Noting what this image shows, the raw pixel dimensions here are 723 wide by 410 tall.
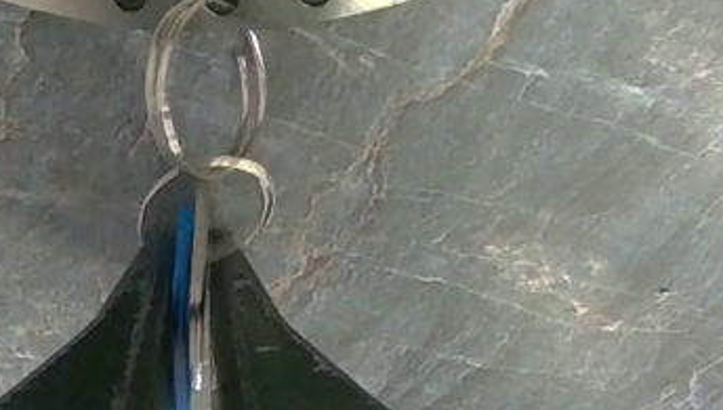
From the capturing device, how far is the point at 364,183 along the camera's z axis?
0.138m

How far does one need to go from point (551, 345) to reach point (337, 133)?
65 millimetres

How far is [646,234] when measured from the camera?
152 mm

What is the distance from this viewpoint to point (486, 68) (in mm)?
125

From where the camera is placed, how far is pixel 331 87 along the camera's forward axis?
125 millimetres

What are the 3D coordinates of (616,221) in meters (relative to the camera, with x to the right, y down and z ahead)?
(0.038, 0.002, 0.149)

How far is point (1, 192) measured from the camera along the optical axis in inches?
5.25

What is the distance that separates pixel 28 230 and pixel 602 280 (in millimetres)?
94

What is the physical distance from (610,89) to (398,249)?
41mm

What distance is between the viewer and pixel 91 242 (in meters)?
0.143

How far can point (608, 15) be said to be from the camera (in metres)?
0.120

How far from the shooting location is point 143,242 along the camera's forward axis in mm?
143

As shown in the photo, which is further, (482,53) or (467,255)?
(467,255)

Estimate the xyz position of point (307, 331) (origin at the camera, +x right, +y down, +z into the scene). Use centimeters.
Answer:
(-1.0, 2.2, 16.4)

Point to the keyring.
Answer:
[257,83]

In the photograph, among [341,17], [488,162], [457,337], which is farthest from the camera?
[457,337]

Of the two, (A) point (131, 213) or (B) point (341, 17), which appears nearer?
(B) point (341, 17)

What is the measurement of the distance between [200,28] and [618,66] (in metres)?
0.056
